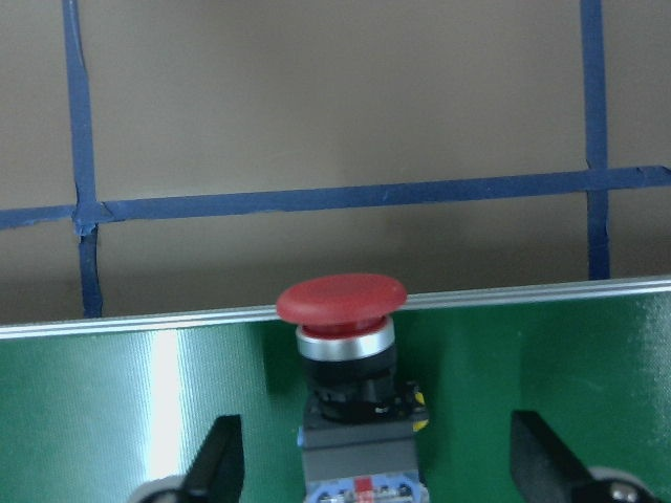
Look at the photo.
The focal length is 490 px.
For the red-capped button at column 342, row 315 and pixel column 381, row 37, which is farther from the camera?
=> The more distant is pixel column 381, row 37.
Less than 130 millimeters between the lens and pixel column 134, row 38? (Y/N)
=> N
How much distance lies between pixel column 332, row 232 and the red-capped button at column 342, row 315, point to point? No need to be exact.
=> I get 96 millimeters.
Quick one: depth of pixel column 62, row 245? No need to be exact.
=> Approximately 238 millimeters.
